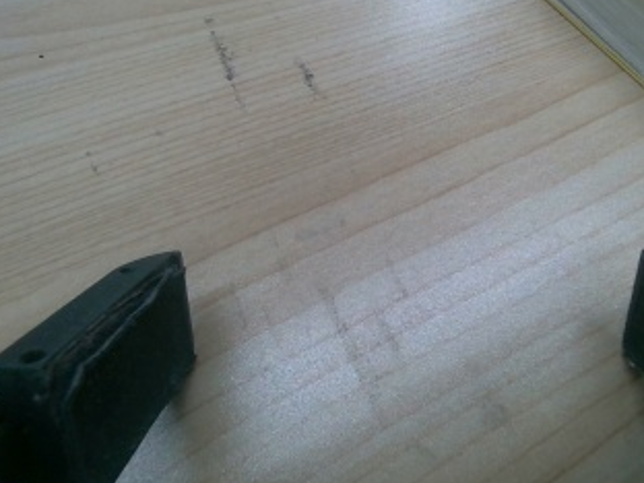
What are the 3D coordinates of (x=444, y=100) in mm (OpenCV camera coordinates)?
(35, -41, 126)

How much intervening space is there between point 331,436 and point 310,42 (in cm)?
11.3

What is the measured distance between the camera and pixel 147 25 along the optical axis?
149 mm

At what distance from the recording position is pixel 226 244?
4.39 inches

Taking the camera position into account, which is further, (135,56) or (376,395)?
(135,56)

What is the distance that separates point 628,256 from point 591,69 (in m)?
0.062

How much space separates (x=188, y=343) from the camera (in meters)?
0.091

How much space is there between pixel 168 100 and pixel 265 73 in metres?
0.029

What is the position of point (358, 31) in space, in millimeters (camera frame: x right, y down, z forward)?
(12, -66, 141)

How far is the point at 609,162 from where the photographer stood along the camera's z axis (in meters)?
0.113

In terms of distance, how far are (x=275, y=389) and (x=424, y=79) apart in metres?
0.095

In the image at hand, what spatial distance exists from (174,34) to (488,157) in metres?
0.106

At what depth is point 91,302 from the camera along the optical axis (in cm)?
7.0

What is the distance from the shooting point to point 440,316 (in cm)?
9.9

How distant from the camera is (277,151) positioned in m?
0.123

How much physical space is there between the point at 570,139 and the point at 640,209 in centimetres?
2.6

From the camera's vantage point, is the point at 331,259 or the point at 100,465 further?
the point at 331,259

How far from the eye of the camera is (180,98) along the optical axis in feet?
0.439

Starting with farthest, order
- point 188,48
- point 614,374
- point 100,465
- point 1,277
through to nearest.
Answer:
1. point 188,48
2. point 1,277
3. point 614,374
4. point 100,465

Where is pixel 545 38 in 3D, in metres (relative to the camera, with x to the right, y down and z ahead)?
(0.070, -0.064, 0.134)

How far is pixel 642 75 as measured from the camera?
0.399ft

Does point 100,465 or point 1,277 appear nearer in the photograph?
point 100,465

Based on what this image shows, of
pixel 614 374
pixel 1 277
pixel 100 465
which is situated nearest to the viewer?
pixel 100 465
